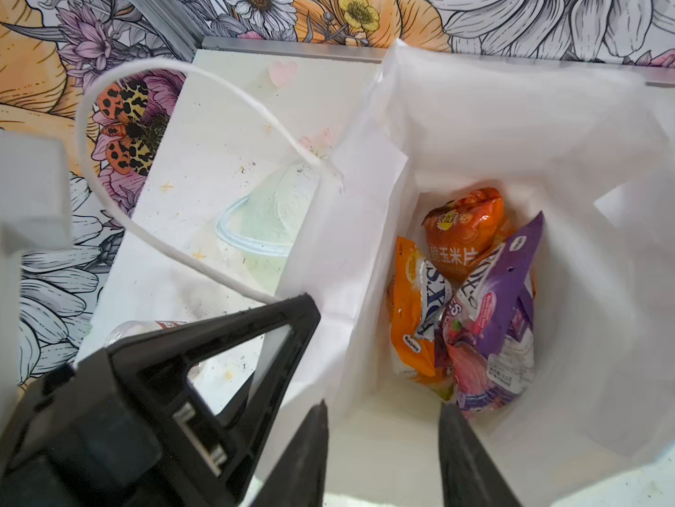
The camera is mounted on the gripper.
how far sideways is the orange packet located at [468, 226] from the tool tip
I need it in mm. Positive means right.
+78
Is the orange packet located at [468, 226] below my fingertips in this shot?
no
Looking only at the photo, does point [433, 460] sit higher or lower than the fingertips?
lower
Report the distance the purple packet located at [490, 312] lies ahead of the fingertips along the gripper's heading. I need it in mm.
124
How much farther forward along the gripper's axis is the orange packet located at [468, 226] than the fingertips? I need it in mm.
188
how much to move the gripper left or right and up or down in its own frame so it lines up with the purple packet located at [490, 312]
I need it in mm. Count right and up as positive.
(+82, -61)
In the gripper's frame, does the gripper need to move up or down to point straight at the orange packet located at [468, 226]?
down
